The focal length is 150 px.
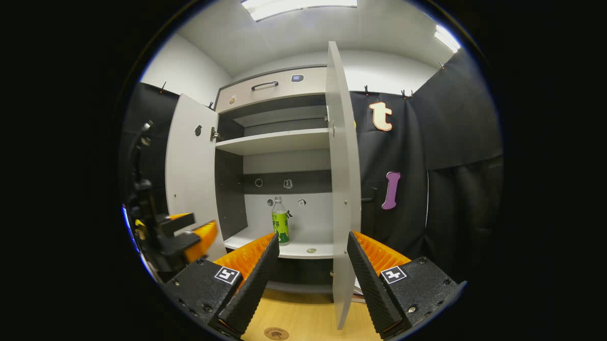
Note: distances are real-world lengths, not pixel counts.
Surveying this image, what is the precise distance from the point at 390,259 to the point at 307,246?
528mm

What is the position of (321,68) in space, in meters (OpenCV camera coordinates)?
(0.066, -0.491, 0.488)

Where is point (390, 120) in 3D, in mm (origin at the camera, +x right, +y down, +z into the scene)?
(666, -458, 983)

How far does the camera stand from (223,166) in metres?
0.66

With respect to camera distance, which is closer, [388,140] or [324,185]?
[324,185]

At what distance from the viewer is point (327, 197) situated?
759 millimetres

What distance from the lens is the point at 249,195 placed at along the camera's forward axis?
2.697 ft

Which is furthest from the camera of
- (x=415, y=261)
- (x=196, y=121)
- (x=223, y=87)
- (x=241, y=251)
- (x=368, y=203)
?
(x=368, y=203)

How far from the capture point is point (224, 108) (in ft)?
1.84

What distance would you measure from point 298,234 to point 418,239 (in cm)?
102.6

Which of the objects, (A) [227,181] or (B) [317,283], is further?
(A) [227,181]

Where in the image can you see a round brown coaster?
(277, 333)

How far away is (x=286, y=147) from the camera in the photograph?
68.7 cm

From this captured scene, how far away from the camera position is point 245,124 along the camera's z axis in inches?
30.38

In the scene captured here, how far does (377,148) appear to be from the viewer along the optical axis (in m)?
0.98

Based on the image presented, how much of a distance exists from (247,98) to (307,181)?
0.54 metres

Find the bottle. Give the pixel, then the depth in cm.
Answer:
(281,223), 57.3 cm

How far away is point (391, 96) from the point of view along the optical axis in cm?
99.2

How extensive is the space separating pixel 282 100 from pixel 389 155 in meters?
0.83

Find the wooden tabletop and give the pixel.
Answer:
(310,317)
